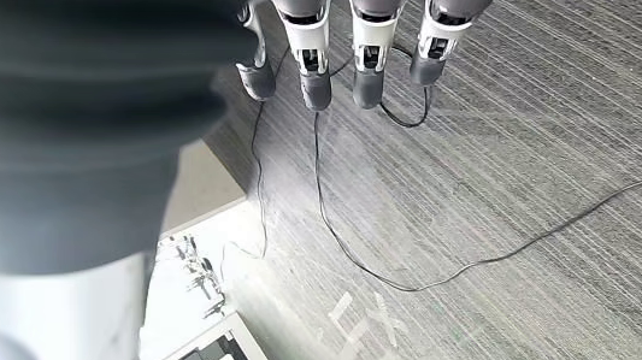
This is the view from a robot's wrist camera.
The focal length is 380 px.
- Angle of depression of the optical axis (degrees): 33
